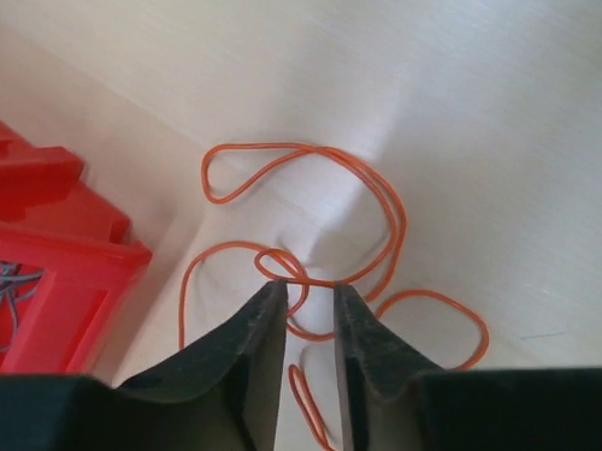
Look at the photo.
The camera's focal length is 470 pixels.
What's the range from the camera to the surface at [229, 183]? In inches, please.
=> 6.9 inches
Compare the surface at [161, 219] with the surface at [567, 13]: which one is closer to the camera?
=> The surface at [567, 13]
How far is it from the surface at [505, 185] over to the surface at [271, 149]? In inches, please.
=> 3.1 inches
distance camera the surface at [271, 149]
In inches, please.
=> 6.6 inches
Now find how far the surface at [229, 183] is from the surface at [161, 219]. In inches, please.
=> 1.3 inches
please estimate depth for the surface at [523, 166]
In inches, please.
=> 5.7 inches
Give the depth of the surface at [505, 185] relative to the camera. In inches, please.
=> 5.8 inches
